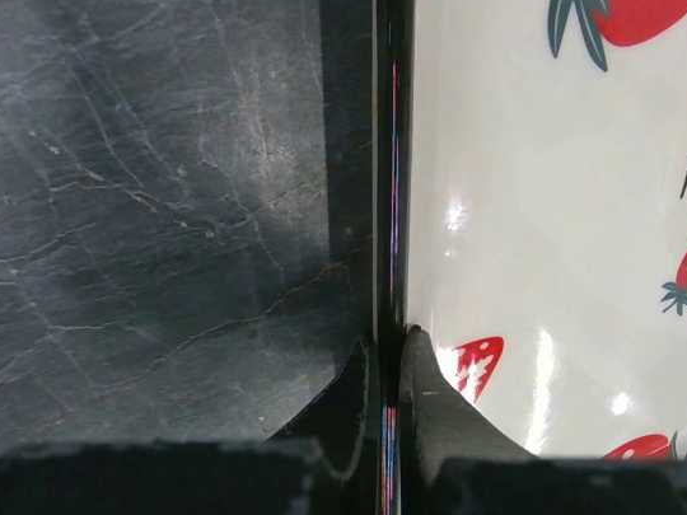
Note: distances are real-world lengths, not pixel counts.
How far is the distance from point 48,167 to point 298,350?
0.228 feet

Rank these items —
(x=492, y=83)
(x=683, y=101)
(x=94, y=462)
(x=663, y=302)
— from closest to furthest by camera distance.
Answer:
(x=94, y=462) → (x=492, y=83) → (x=683, y=101) → (x=663, y=302)

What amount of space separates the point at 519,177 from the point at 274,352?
0.266ft

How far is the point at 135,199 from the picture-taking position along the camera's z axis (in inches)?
4.50

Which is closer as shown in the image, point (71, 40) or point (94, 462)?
point (94, 462)

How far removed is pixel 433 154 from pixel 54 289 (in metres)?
0.088

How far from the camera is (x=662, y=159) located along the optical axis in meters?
0.170

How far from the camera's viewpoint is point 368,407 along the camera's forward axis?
0.096 meters

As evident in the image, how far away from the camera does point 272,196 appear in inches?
4.94

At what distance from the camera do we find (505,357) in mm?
177

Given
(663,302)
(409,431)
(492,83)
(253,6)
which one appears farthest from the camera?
(663,302)

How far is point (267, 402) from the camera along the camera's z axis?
147mm

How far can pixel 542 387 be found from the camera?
0.631 ft

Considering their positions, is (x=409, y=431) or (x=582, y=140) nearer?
(x=409, y=431)

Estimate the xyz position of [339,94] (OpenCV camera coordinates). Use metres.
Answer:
(-0.001, -0.036, 0.123)

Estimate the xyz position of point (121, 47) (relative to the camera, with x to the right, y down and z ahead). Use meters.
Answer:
(-0.039, -0.037, 0.104)

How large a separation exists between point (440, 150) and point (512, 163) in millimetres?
24

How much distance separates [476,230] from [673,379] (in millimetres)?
149

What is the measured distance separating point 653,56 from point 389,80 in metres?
0.085

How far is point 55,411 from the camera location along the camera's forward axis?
12.4 centimetres

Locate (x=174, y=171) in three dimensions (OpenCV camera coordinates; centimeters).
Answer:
(-3.3, -1.7, 11.5)

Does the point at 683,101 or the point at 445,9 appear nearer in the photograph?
the point at 445,9

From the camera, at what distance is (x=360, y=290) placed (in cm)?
14.5
